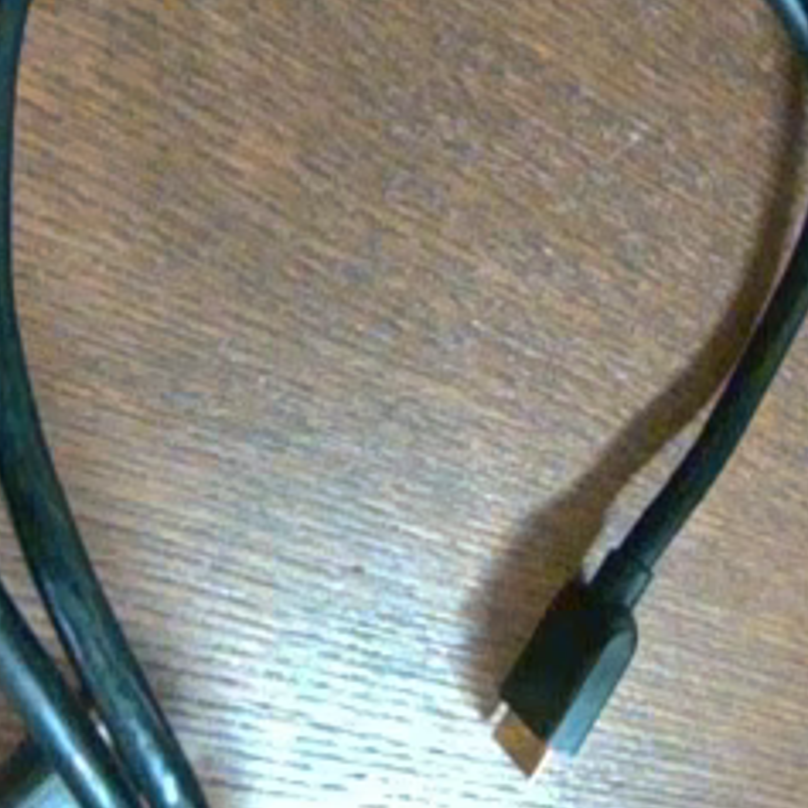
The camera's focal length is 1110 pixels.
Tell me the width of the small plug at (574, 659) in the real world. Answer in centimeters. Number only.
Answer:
1.4
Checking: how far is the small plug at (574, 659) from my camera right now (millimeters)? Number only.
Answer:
164
